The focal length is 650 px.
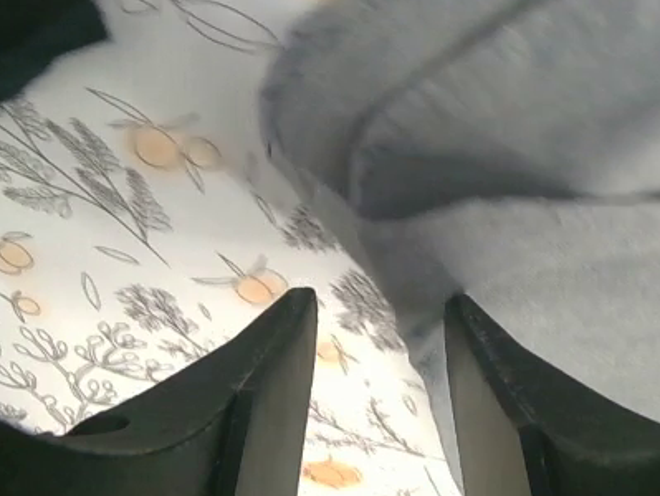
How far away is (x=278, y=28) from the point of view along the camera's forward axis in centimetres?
12.7

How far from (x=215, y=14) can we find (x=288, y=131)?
0.028m

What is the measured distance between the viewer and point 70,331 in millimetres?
201

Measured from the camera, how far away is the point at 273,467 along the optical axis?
10.1 centimetres

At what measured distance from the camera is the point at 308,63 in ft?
0.431

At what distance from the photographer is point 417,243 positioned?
15.1cm

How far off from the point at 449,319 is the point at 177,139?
0.073 m

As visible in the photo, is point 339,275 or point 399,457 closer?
point 339,275

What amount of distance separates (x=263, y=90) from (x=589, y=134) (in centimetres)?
6.9

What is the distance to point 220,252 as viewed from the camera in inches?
6.68

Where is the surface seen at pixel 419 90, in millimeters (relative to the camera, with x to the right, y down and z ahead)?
(18, -32, 131)

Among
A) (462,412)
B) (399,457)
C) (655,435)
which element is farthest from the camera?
(399,457)

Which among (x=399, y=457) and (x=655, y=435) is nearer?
(x=655, y=435)

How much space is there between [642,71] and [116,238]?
13.0cm

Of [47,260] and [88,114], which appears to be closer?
[88,114]

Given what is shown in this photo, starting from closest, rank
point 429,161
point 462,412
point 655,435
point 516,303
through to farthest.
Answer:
point 655,435, point 462,412, point 429,161, point 516,303

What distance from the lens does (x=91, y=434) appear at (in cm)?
7.3

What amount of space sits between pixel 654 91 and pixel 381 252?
0.228 ft

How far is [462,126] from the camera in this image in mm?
134

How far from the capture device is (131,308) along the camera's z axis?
190mm

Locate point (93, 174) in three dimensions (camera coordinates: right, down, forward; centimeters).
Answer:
(-5.6, -1.8, 15.9)

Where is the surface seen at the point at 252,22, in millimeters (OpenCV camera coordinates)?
(-15, -44, 127)

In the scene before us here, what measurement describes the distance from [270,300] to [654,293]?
0.100 m
